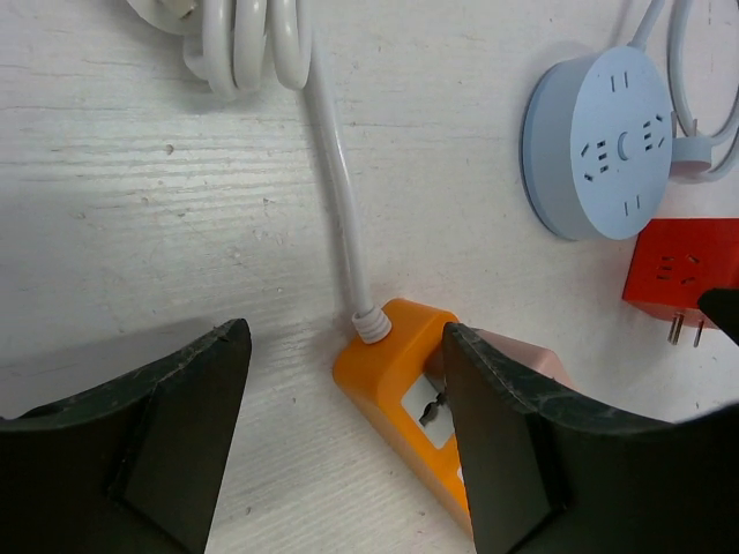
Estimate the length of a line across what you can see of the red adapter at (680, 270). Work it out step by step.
Real size: about 7.4 cm
Edge pixels: (680, 219), (680, 329)
Size in the image = 329 - 219 = 110 px
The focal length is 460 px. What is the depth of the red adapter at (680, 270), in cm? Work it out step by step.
Distance = focal length * real size / size in the image = 460 * 7.4 / 110 = 30.9 cm
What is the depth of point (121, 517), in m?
0.07
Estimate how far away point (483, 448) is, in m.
0.10
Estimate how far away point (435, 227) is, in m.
0.21
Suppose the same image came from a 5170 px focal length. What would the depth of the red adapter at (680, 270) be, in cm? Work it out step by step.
Distance = focal length * real size / size in the image = 5170 * 7.4 / 110 = 347.8 cm
